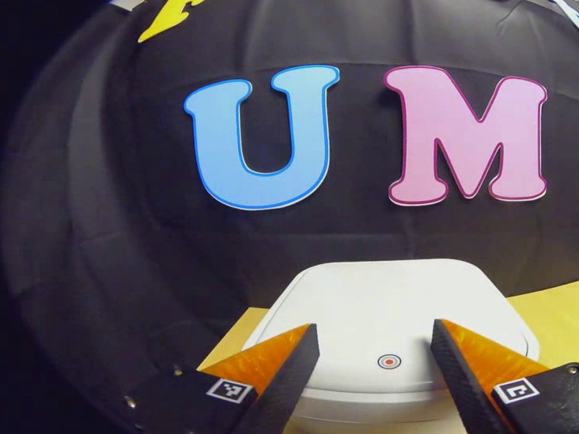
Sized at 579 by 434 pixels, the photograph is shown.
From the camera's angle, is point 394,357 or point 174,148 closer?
point 394,357

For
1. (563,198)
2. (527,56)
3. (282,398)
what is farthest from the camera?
(563,198)

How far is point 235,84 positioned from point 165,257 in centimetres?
50.5

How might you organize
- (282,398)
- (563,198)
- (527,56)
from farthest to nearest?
(563,198)
(527,56)
(282,398)

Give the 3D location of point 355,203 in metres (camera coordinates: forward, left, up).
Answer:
(0.468, -0.125, 0.029)

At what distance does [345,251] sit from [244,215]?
0.23 metres

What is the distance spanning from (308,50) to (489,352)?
0.54m

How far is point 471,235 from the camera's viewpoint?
1.395ft

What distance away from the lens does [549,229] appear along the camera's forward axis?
0.36 metres

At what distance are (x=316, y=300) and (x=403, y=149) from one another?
1.119ft

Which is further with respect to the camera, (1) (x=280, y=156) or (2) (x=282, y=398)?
(1) (x=280, y=156)

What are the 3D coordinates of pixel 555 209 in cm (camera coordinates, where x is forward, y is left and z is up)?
(33.7, -59.7, 2.6)

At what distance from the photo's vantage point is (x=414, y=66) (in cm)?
34.6

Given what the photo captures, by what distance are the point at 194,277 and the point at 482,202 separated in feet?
2.39

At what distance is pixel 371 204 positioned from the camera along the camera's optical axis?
460mm

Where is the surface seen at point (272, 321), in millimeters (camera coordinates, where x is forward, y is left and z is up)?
(202, 20, -100)

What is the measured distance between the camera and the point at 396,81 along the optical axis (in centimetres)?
36.6

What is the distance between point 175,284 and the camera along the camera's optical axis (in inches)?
26.33

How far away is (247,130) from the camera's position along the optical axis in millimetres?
462

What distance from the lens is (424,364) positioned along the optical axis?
0.12 metres

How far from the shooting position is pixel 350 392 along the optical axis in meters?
0.11

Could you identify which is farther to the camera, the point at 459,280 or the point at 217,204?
the point at 217,204

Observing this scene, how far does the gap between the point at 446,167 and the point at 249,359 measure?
462 millimetres
